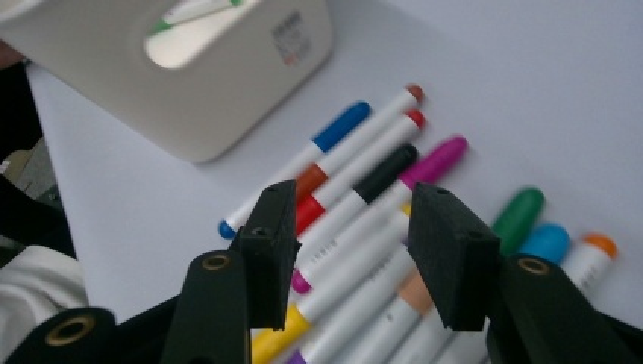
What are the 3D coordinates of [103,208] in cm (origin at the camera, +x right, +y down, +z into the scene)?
(-18.8, 2.3, 28.3)

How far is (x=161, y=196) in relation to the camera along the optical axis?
0.27 m

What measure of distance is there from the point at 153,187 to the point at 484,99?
10.41 inches

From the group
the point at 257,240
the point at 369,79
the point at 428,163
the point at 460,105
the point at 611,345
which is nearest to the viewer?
the point at 611,345

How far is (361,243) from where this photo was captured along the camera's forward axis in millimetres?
193

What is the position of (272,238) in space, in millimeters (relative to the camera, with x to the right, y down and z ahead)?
(-11, 12, 72)

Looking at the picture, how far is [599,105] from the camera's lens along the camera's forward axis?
7.78 inches

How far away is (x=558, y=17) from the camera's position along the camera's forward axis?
0.23 meters

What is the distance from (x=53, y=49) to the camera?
0.494 feet

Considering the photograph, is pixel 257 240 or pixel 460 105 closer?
pixel 257 240

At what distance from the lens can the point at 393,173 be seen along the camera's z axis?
206 mm

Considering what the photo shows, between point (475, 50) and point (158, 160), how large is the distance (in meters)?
0.27

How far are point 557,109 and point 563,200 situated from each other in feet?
0.20

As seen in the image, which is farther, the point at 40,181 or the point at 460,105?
the point at 40,181

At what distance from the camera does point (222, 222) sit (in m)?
0.23

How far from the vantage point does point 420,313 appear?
0.557ft

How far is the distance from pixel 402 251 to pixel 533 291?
0.417 ft
